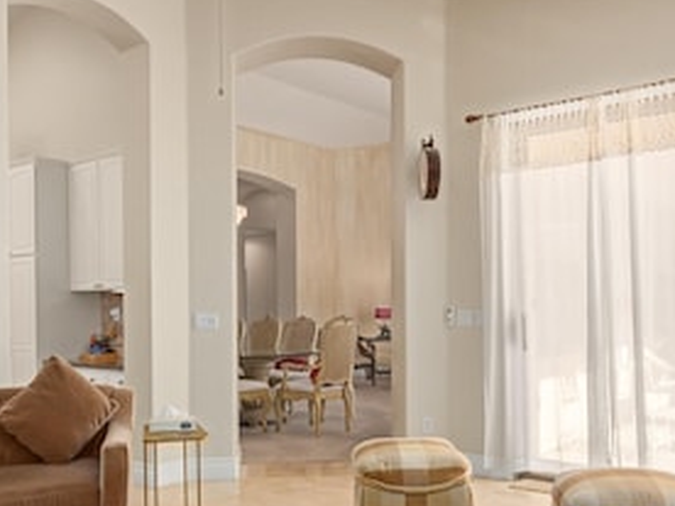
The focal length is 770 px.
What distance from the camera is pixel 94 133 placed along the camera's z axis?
6.42 m

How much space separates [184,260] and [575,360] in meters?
2.60

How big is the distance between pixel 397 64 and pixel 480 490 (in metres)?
2.95

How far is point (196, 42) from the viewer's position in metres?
5.31

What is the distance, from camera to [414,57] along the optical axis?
216 inches

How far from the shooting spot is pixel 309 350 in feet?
28.0

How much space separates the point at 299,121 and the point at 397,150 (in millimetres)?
4990

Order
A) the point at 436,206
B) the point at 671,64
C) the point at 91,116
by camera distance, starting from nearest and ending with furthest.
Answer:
1. the point at 671,64
2. the point at 436,206
3. the point at 91,116

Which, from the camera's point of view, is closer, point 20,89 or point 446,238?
point 446,238

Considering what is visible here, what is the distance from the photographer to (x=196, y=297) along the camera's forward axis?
203 inches

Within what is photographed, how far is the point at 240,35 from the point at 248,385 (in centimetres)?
306

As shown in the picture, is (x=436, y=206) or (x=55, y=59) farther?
(x=55, y=59)

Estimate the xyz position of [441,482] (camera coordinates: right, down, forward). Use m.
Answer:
(0.47, 1.05, 3.44)

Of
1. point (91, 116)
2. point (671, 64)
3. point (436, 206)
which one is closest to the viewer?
point (671, 64)

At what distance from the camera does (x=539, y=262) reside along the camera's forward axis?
4985 millimetres

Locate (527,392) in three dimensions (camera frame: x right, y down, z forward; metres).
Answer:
(1.25, 0.93, 5.02)

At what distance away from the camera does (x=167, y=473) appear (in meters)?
4.93

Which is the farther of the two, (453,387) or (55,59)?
(55,59)

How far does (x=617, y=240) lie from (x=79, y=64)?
15.1 feet

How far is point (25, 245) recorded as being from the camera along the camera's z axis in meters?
6.23

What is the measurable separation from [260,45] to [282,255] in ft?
19.8

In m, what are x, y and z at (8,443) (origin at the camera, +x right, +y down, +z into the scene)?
(-1.56, 0.91, 3.61)

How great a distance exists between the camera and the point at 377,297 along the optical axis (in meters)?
11.2
